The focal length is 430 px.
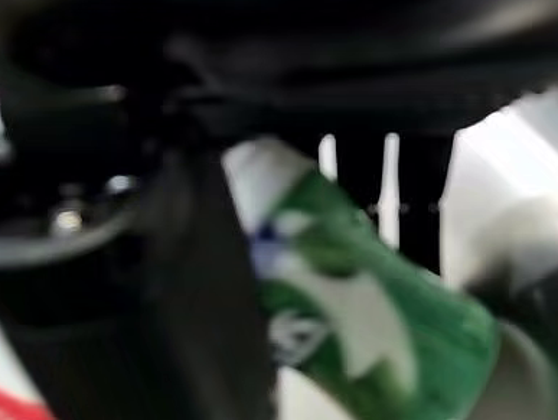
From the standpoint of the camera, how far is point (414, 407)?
0.082 m

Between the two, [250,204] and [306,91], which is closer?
[306,91]

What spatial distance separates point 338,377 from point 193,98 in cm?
5.7

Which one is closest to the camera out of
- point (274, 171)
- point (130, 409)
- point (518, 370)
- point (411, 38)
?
point (411, 38)

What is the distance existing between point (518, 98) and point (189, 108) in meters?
0.051

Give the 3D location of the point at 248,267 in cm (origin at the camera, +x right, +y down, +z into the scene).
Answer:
(-0.5, 1.0, 7.4)

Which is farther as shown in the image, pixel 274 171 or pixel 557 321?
pixel 557 321

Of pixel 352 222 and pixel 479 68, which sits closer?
pixel 479 68

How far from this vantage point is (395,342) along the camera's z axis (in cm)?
8.4

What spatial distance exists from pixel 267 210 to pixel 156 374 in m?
0.035

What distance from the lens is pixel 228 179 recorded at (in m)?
0.071

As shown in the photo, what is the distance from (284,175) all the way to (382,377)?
48 millimetres

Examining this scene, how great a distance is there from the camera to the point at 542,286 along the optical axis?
5.93 inches

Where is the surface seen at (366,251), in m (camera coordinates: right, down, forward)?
(0.018, 0.009, 0.089)

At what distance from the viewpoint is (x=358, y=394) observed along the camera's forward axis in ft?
0.274

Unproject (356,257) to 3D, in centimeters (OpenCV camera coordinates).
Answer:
(1.6, 1.0, 8.7)

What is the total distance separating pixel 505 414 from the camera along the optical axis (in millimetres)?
127

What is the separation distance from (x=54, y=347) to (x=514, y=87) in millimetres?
72

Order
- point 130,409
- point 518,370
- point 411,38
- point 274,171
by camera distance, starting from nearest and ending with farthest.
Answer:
point 411,38 → point 130,409 → point 274,171 → point 518,370

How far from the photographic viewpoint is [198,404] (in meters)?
0.075

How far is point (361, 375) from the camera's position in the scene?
8.3 centimetres

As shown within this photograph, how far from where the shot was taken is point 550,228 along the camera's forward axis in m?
0.164

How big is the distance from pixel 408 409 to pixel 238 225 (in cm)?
5.0
